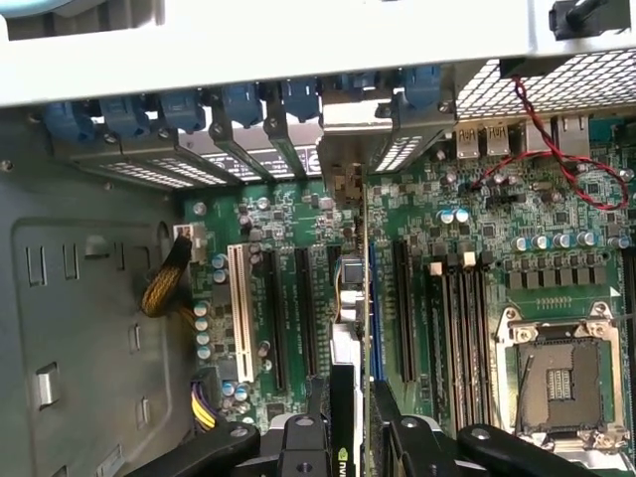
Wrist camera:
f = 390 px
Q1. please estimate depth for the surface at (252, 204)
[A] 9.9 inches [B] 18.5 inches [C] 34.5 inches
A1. A

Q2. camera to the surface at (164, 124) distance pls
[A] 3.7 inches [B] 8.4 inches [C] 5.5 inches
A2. C

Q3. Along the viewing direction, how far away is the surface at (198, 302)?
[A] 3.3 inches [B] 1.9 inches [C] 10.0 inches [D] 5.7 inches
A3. C

